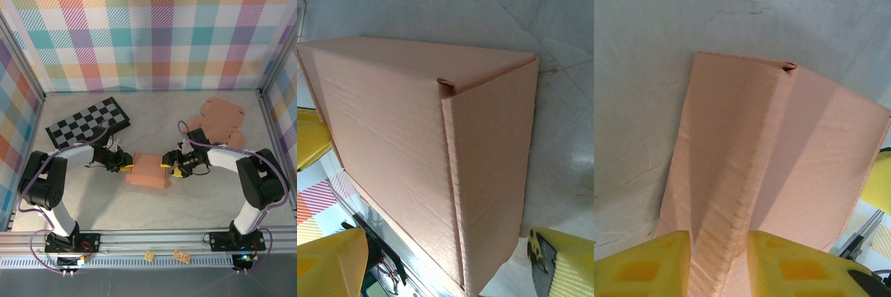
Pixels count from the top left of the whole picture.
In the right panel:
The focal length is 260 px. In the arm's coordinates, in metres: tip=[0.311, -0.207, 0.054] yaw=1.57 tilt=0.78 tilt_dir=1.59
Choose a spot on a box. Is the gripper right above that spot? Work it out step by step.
Box: at (727, 186)
Going straight down, the gripper lands at: (714, 241)
Error right in the image ≈ 0.008 m
Error up in the image ≈ 0.020 m
Image right, in the arm's axes = (cos(yaw), sin(yaw)) = (cos(1.57), sin(1.57)) = (0.001, 1.000)
Image up, in the arm's axes = (-sin(yaw), cos(yaw)) = (-1.000, 0.001)
Move = error right * image right + error up * image up = 0.008 * (0.001, 1.000) + 0.020 * (-1.000, 0.001) = (-0.020, 0.008) m
Goal = tip + move = (0.311, -0.207) + (-0.020, 0.008) = (0.291, -0.199) m
Distance to move = sqrt((-0.020)^2 + 0.008^2) = 0.022 m
Lined up (within 0.02 m)? 0.022 >= 0.02, so no
